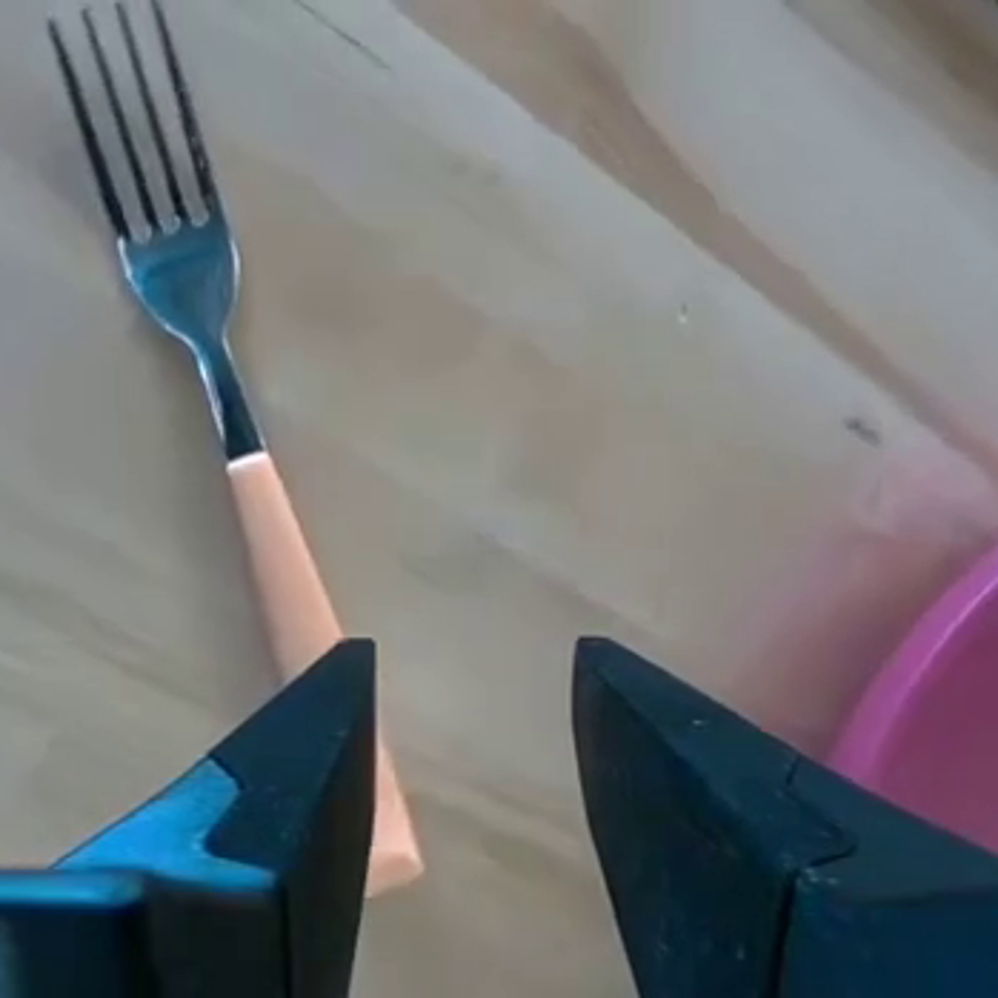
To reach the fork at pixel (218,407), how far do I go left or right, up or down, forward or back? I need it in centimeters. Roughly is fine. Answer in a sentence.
Move the gripper 5 cm to the left, 1 cm up and 11 cm forward.
